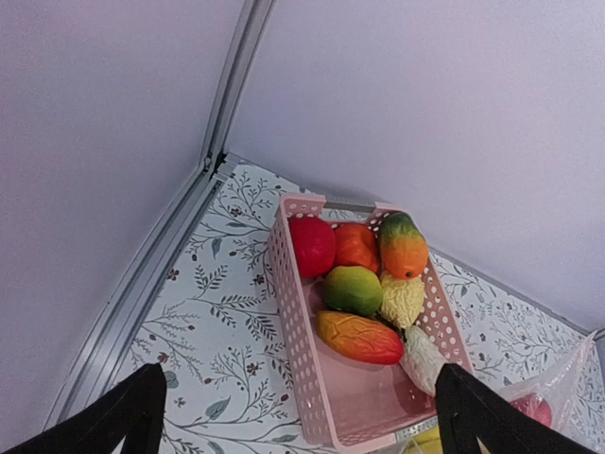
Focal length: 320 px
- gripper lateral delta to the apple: 25.3cm right
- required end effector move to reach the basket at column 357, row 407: 6.8cm right, 25.2cm down, 14.6cm forward
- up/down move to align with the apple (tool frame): 19.9cm down
